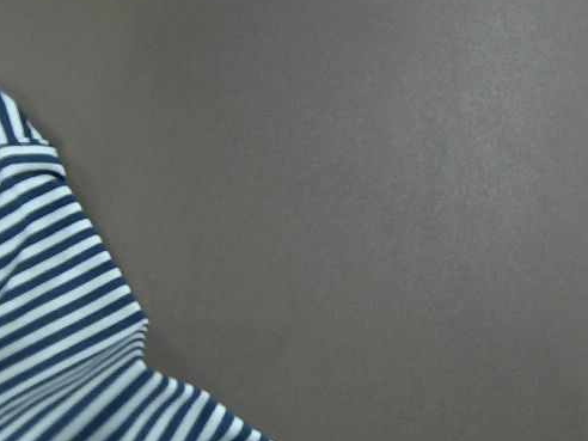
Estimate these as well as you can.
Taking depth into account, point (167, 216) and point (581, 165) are 14 centimetres apart.
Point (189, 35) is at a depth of 20 centimetres.
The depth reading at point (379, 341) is 17 centimetres.
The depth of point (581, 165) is 18 centimetres.
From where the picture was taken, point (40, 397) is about 16 centimetres away.
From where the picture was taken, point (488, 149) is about 19 centimetres away.
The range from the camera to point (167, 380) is 16 centimetres.
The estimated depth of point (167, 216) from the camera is 18 centimetres.
